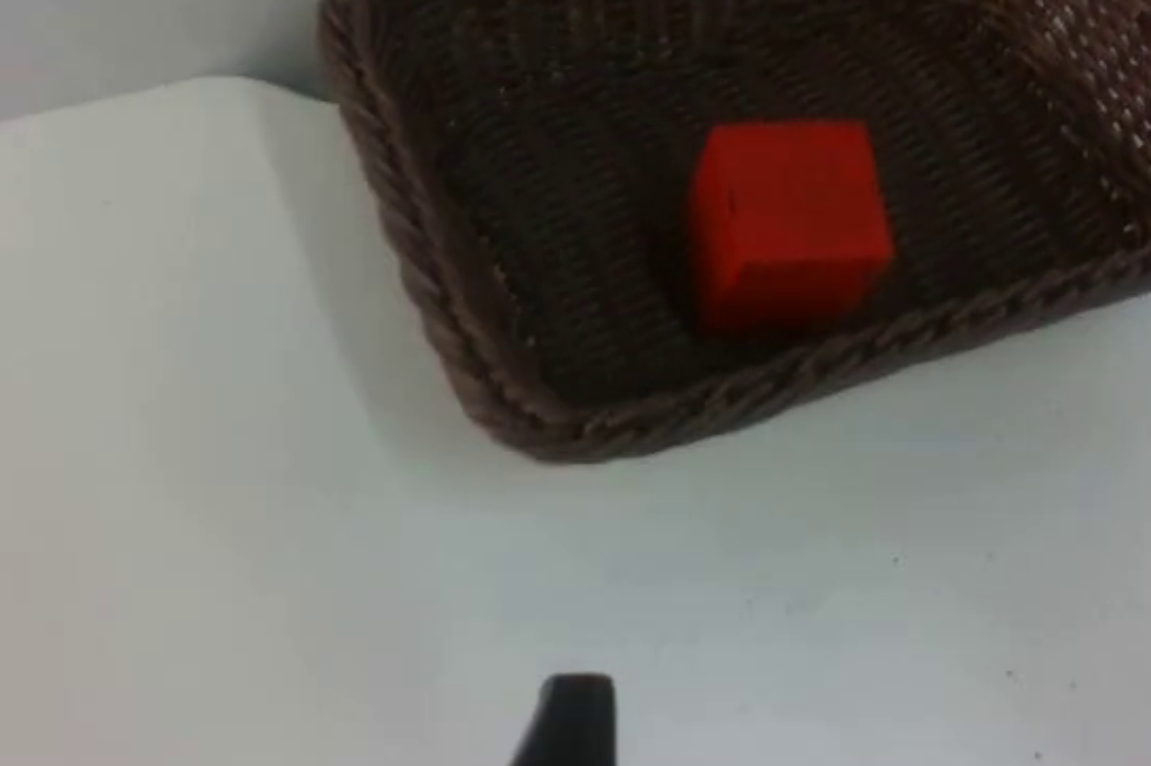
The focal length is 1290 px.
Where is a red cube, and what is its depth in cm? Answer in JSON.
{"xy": [793, 245], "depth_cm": 38.7}
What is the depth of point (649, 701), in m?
0.392
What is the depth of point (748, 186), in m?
0.394
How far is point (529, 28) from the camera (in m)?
0.447
